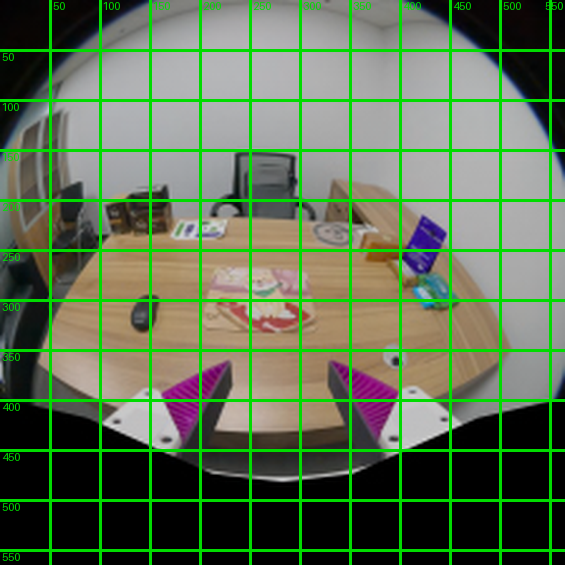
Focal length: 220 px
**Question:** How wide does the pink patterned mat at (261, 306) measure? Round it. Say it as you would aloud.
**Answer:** Twenty-five centimetres

